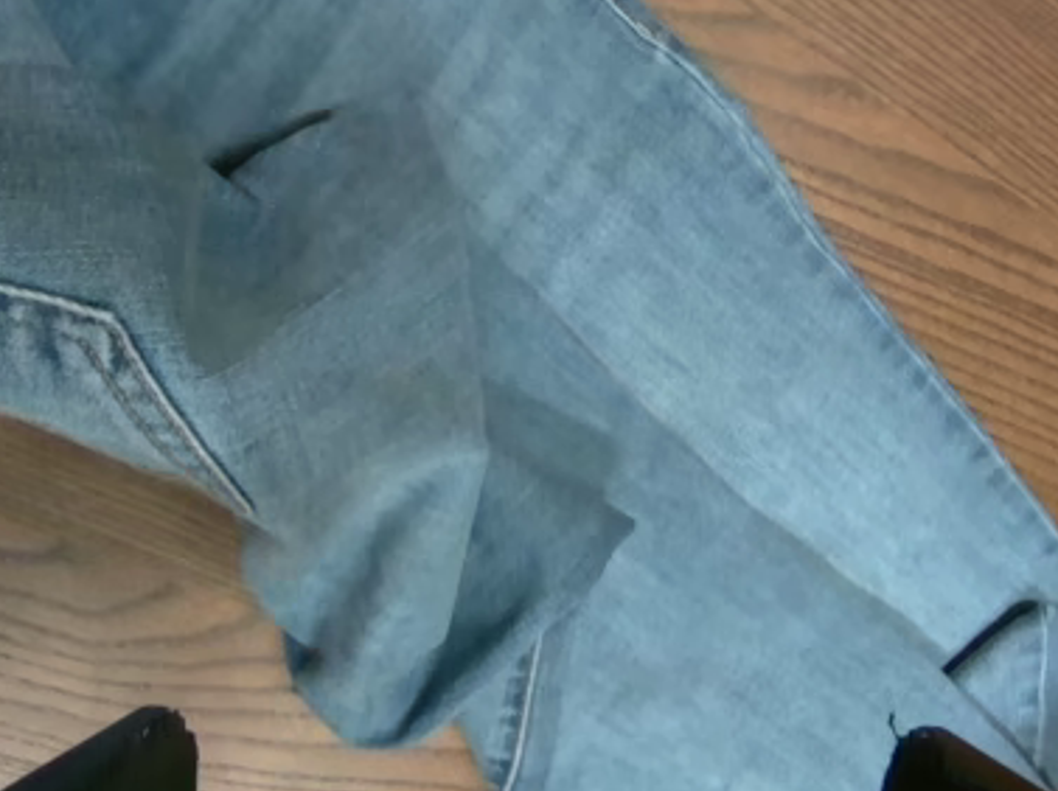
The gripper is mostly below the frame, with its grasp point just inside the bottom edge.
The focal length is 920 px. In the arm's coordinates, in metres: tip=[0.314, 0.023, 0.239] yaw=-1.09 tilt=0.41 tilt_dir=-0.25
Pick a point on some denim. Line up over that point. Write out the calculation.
Denim: pixel (304, 208)
Where the gripper would land: (372, 454)
Gap right in the image ≈ -0.017 m
Gap up in the image ≈ 0.074 m
Image right, in the arm's axes = (cos(yaw), sin(yaw)) = (cos(-1.09), sin(-1.09)) = (0.462, -0.887)
Image up, in the arm's axes = (-sin(yaw), cos(yaw)) = (0.887, 0.462)
Move = gap right × image right + gap up × image up = -0.017 × (0.462, -0.887) + 0.074 × (0.887, 0.462) = (0.058, 0.049) m
New position = tip + move = (0.314, 0.023) + (0.058, 0.049) = (0.372, 0.072) m
Distance to move = √(0.058² + 0.049²) = 0.076 m
Lined up before the move (within 0.02 m)? 0.076 ≥ 0.02, so no
